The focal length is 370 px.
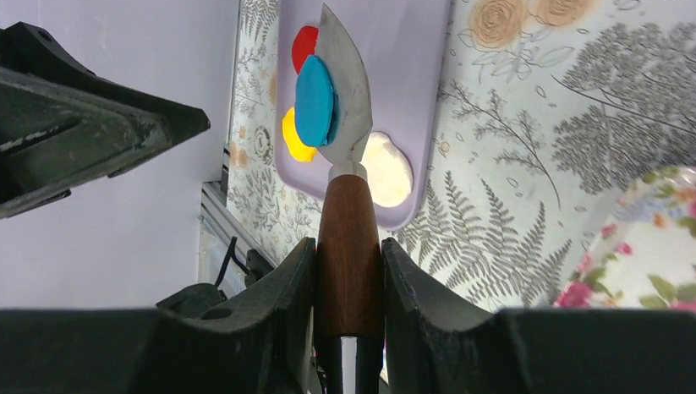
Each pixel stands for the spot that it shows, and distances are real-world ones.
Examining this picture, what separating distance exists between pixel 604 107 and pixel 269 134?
37.4 centimetres

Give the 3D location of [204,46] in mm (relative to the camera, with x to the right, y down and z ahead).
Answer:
(-227, -238, 579)

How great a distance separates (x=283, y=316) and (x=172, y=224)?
68.8 cm

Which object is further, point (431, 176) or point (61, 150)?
point (431, 176)

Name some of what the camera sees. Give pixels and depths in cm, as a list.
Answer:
- wooden handle [348,235]: 13.5 cm

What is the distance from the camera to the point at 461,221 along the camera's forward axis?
277 millimetres

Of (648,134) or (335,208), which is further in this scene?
(648,134)

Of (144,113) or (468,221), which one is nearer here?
(144,113)

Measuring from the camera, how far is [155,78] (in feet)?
1.819

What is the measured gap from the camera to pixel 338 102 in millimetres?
215

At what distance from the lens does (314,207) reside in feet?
1.385

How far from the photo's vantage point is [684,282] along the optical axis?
0.180 m

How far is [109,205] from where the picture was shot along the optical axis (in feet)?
1.951

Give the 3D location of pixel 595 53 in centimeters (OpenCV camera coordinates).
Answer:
(13.8, -8.0, 20.1)

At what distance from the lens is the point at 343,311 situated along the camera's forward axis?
110mm

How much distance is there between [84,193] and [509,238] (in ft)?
1.985

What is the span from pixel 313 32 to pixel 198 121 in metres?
0.197

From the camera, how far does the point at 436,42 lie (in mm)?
276
